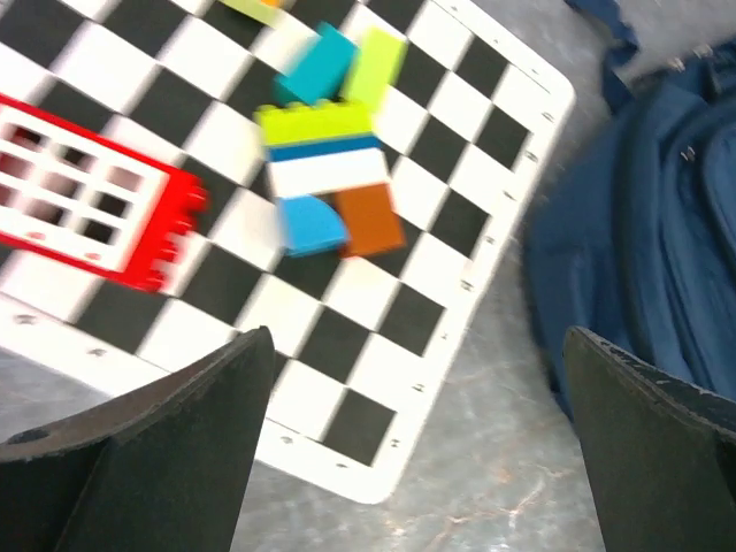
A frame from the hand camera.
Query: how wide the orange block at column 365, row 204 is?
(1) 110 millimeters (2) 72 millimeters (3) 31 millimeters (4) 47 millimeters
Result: (3)
